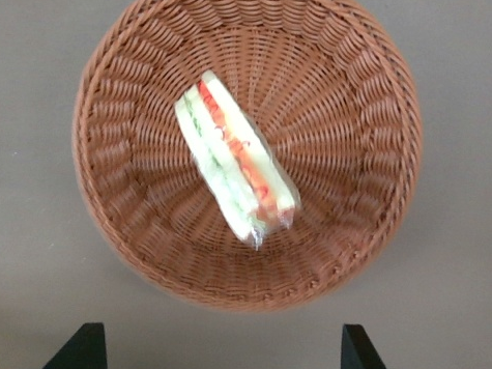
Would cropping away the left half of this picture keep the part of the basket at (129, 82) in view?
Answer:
no
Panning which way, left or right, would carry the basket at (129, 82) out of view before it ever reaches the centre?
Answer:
right
